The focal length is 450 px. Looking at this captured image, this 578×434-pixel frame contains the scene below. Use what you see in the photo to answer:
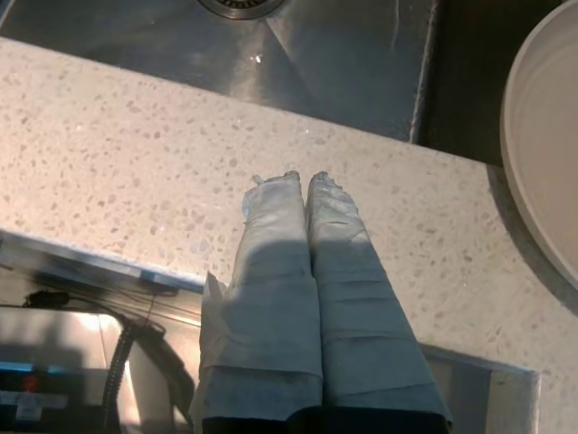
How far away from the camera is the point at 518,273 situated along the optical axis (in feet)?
0.759

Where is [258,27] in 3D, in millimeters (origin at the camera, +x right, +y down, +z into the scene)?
(-37, -220, 524)

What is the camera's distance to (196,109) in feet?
0.748

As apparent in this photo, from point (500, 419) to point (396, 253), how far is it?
10.0 cm

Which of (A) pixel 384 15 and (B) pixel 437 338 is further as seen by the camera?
(A) pixel 384 15

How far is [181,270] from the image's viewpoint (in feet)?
0.673

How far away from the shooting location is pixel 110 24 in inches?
19.84

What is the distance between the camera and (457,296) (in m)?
0.224

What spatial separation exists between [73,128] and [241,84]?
306 mm

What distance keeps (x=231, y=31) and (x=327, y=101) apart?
14.0 centimetres

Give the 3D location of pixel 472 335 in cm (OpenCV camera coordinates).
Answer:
(8.6, 5.6, 22.0)

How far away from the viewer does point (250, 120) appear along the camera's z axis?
0.231 meters

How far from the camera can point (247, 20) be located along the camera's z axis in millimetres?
525

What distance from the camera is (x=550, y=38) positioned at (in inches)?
9.85

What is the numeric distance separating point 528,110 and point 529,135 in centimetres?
1.4

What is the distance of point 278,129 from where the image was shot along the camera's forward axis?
0.233 m

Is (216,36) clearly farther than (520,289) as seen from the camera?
Yes

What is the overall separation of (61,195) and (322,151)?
5.09 inches

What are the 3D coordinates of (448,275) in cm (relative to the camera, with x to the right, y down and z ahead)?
(7.7, 2.9, 22.7)

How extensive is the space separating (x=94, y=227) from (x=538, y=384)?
0.218m

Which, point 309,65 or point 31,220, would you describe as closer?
point 31,220
